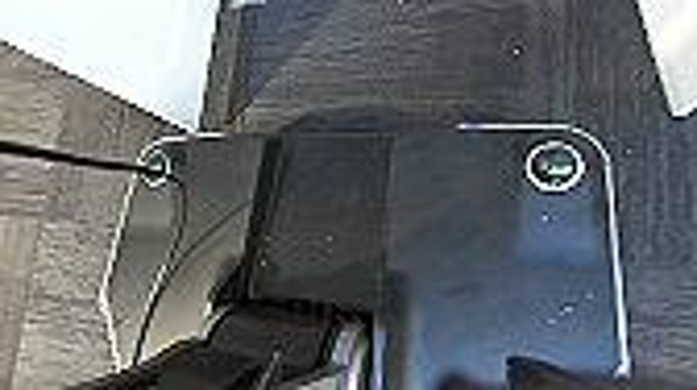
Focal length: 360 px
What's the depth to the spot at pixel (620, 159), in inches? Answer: about 23.9 in
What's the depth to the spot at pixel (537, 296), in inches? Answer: about 14.5 in
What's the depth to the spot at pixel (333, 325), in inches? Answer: about 14.5 in
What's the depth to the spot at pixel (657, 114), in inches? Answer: about 23.7 in
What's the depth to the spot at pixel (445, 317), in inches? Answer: about 15.3 in
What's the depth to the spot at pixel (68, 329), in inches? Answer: about 34.8 in
